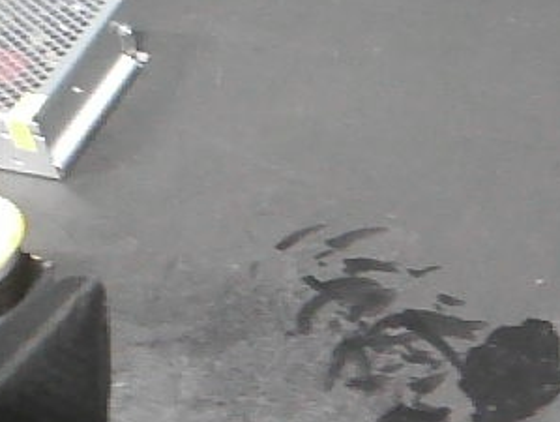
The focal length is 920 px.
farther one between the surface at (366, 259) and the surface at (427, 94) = surface at (427, 94)
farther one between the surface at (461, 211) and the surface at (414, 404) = surface at (461, 211)
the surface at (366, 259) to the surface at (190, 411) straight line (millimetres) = 97
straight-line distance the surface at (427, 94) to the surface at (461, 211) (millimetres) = 83
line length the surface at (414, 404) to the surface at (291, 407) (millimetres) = 48
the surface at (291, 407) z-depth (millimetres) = 374
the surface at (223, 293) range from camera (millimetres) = 414
